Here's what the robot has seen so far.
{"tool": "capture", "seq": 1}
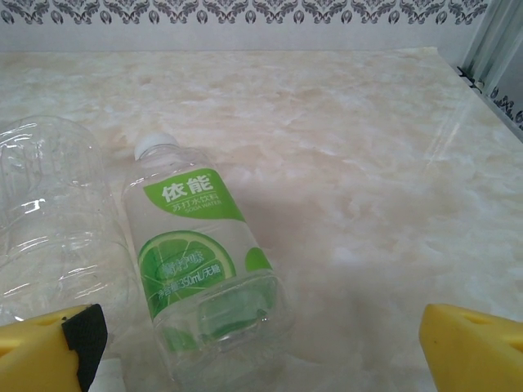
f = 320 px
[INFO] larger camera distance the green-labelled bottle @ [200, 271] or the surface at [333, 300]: the surface at [333, 300]
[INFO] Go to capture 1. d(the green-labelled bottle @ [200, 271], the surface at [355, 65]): 14.0 in
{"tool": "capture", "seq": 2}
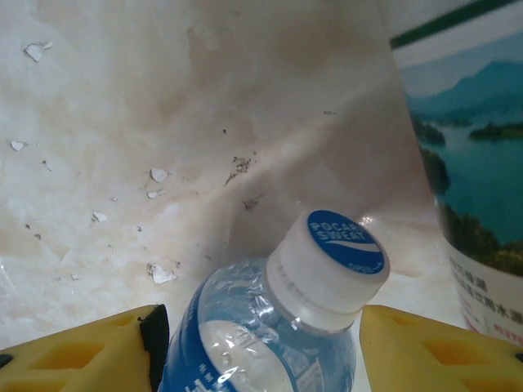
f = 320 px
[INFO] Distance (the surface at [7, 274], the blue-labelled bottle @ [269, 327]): 8.2 in
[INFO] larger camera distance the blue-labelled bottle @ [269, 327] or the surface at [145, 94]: the surface at [145, 94]
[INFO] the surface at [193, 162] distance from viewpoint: 5.2 in
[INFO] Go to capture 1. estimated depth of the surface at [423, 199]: 9.5 in
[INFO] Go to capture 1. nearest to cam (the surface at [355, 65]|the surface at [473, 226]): the surface at [473, 226]
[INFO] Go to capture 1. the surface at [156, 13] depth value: 15.4 in
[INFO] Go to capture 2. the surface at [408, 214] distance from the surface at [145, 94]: 4.3 in
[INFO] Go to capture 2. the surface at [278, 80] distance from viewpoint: 4.3 in
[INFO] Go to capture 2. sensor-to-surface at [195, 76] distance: 4.6 in
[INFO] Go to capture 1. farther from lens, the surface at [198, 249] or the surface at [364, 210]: the surface at [364, 210]
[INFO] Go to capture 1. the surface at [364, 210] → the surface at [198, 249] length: 5.5 in
